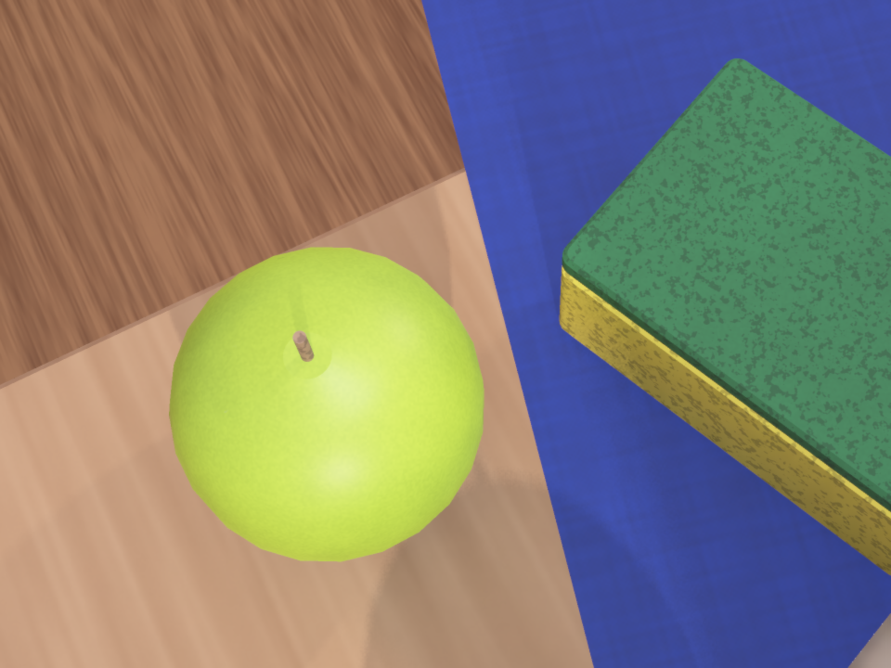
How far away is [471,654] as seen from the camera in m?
0.31

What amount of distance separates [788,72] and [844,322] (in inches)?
3.55

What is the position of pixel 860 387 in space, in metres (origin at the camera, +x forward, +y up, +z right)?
(0.286, -0.010, 0.081)

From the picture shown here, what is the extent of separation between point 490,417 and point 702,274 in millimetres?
63

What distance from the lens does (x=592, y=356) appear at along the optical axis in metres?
0.34

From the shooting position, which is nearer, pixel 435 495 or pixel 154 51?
pixel 435 495

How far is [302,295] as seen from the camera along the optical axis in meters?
0.28

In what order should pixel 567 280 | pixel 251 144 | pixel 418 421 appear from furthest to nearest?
pixel 251 144 → pixel 567 280 → pixel 418 421

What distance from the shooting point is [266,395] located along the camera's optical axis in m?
0.27

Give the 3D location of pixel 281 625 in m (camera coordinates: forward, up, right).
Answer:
(0.318, -0.063, -0.036)

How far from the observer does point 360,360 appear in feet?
0.90

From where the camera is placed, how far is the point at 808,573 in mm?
315

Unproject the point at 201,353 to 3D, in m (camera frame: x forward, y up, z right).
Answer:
(0.284, -0.004, -0.047)

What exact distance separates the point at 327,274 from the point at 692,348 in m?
0.07

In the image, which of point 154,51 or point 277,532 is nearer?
point 277,532

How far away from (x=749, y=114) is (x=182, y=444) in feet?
0.45

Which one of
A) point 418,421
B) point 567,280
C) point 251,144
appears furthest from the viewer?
point 251,144

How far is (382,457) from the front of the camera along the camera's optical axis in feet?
0.90

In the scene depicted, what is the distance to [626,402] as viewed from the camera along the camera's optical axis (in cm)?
33.0

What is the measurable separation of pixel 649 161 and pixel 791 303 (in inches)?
1.65

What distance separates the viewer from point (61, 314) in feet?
4.11

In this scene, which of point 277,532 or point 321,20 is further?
point 321,20
